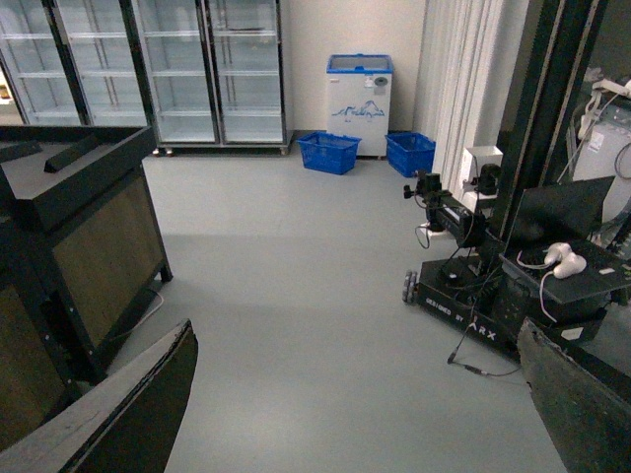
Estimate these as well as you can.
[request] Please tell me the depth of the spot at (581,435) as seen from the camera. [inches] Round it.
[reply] 3
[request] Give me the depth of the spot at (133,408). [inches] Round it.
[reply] 3
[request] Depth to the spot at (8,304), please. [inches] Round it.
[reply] 35
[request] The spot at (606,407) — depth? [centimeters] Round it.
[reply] 7
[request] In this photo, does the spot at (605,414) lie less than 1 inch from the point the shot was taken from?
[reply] No.
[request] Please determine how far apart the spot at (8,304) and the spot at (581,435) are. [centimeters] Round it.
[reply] 112
